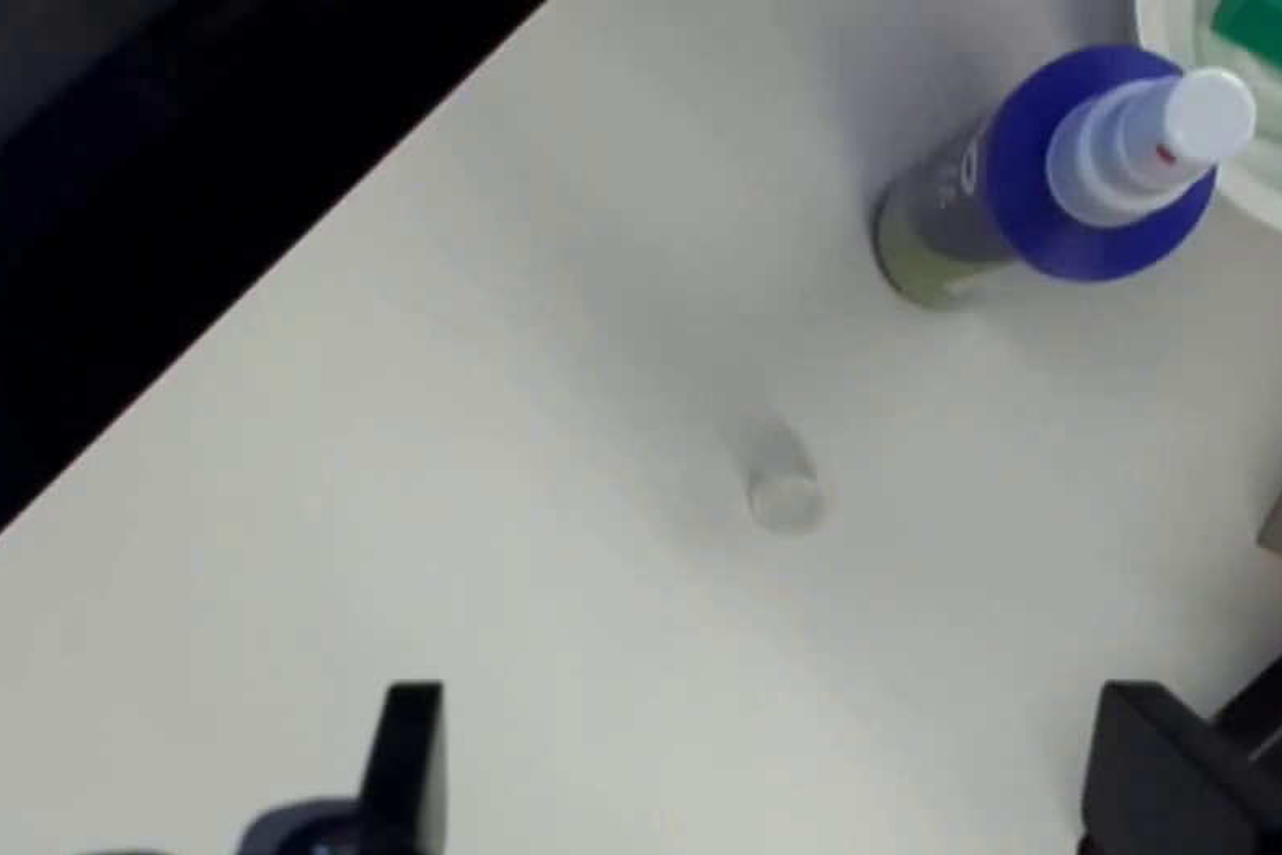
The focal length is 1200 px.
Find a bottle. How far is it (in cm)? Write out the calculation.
Pixel: (1062, 190)
Opposite edges: (1005, 100), (1134, 272)
Apparent size = sqrt((1134 - 1005)^2 + (272 - 100)^2) = 215 px
Actual size ≈ 5.0 cm
Distance = focal length * actual size / apparent size = 1200 * 5.0 / 215 = 27.9 cm
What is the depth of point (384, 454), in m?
0.432
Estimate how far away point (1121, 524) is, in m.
0.421
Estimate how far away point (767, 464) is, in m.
0.424
